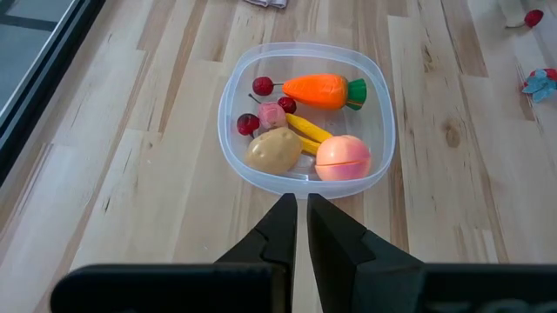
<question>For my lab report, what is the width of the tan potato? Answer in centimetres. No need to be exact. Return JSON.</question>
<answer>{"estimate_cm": 5}</answer>
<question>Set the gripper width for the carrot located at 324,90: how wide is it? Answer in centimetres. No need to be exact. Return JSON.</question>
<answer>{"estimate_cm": 4}</answer>
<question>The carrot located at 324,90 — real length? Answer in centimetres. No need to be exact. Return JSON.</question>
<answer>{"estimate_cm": 9}</answer>
